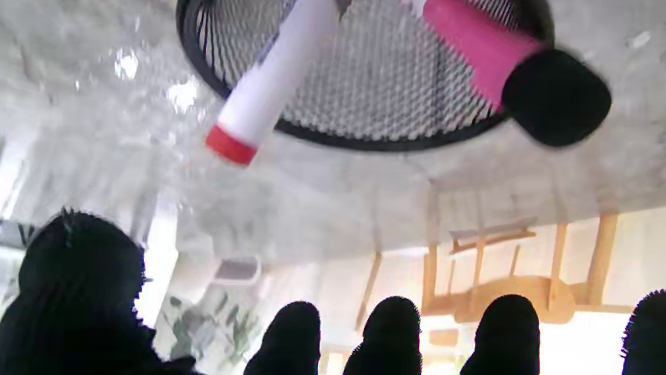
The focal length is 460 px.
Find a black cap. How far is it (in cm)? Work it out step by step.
Pixel: (555, 95)
Opposite edges: (520, 64), (592, 132)
Size in pixels = sqrt((592 - 520)^2 + (132 - 64)^2) = 99 px
Actual size ≈ 1.8 cm
Depth = focal length * actual size / size in pixels = 460 * 1.8 / 99 = 8.4 cm
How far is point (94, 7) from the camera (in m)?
0.248
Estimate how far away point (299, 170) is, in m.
0.459
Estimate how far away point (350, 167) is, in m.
0.435
